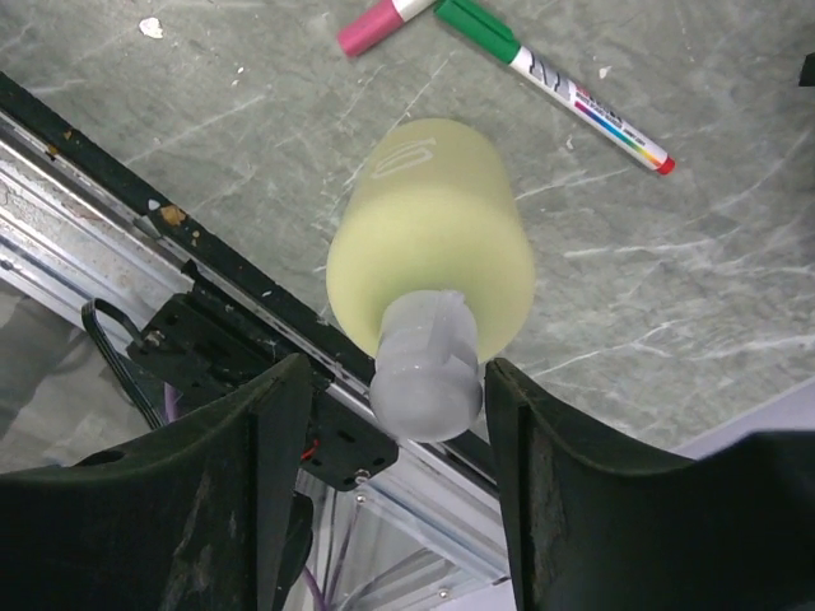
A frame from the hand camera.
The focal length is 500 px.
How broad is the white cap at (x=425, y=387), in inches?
1.1 in

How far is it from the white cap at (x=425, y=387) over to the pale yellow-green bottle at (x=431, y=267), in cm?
4.4 cm

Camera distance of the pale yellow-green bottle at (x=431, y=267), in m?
0.159 m

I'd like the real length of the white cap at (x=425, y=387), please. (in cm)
4.3 cm

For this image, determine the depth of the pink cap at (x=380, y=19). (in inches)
8.8 in

